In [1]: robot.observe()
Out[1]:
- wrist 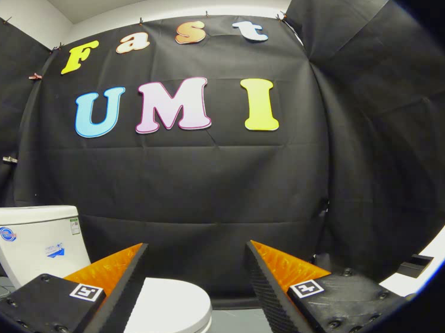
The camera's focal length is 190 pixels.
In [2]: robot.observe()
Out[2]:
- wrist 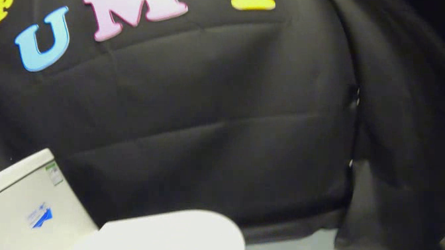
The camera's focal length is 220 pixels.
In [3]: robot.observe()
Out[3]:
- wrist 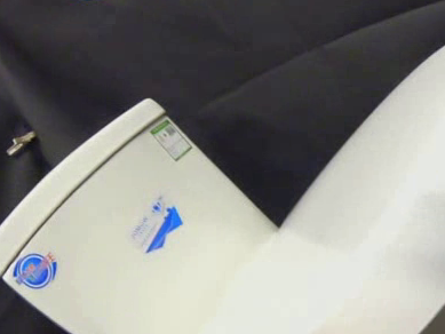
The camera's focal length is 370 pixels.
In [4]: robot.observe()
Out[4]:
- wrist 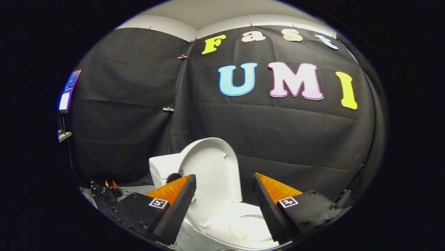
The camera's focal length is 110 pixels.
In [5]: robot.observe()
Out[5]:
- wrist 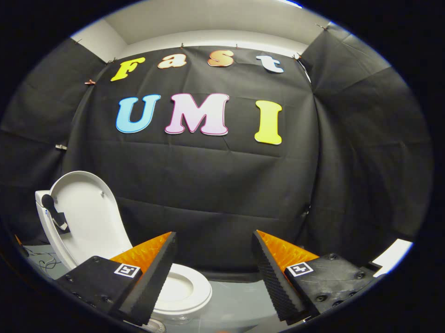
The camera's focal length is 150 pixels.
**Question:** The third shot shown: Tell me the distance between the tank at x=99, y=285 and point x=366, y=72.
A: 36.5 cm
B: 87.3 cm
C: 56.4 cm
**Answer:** C

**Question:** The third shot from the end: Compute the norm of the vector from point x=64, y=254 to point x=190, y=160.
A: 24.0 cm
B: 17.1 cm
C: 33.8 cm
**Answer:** A

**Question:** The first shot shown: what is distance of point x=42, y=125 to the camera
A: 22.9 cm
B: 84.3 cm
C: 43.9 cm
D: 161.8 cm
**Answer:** B

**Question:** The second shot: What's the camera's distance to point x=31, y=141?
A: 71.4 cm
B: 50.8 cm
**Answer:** A

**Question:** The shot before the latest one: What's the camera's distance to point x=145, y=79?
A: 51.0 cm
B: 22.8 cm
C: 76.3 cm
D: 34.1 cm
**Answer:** C

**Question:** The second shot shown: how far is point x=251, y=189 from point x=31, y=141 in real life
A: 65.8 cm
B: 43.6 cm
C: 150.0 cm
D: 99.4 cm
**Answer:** D

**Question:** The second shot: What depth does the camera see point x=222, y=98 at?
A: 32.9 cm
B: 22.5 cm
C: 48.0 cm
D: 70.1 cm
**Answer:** D

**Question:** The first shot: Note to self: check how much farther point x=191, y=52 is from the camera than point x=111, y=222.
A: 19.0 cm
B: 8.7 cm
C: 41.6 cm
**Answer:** A

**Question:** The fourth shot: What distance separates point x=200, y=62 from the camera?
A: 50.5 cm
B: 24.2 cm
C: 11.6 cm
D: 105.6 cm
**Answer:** D

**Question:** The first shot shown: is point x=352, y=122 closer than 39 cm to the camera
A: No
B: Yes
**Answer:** A

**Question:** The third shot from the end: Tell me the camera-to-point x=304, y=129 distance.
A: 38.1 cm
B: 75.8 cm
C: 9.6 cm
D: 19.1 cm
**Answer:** B

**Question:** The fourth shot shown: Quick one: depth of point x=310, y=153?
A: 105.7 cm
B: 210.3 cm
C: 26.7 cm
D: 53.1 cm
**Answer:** D

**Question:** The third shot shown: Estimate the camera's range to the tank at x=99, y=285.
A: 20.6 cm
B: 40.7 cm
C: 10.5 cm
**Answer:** B

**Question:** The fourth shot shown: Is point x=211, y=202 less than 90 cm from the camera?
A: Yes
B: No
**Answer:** A

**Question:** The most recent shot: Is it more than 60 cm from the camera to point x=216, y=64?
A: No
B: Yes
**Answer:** B

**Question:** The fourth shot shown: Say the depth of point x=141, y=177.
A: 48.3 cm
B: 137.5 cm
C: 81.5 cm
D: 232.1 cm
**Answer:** C

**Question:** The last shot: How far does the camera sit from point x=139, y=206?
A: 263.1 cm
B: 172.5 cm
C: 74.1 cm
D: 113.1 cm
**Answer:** C

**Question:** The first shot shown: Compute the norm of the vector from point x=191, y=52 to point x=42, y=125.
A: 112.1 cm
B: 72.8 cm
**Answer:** A

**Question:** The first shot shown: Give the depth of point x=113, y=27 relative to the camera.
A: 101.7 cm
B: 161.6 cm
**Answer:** A

